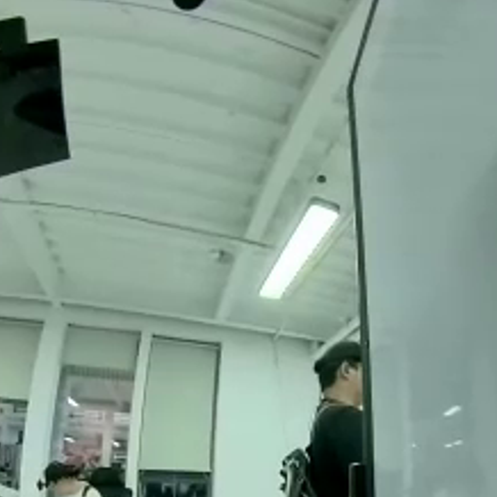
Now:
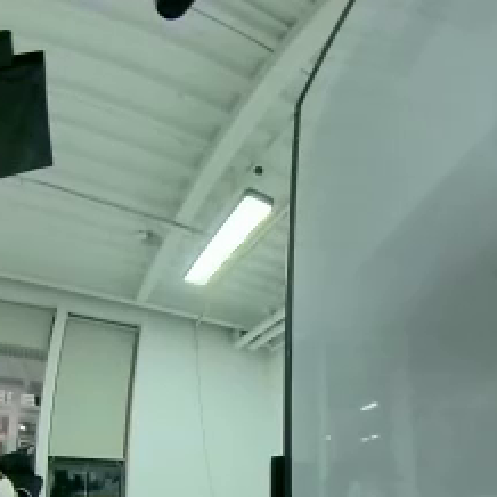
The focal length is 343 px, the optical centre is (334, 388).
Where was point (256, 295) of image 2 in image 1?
[331, 305]
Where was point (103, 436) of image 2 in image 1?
[190, 449]
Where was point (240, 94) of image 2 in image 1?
[292, 104]
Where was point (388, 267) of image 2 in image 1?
[481, 211]
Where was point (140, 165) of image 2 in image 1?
[206, 188]
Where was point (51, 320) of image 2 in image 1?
[136, 342]
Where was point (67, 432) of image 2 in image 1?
[155, 446]
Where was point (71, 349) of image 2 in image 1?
[156, 369]
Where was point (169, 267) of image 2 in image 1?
[244, 284]
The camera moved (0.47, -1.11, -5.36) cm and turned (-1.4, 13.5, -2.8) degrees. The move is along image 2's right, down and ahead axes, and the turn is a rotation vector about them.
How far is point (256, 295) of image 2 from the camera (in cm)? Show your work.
Match in image 1: (331, 305)
Lens distortion: small
Without the rotation = (331, 305) rotated by (1.4, -13.5, 2.8) degrees = (253, 291)
Disparity in y = 291 - 295 = -4 px, too small to triangulate
Depth ~ 354.5 cm
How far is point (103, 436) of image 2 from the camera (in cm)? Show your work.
Match in image 1: (190, 449)
Lens distortion: too large to triangulate
Depth ~ 315.4 cm
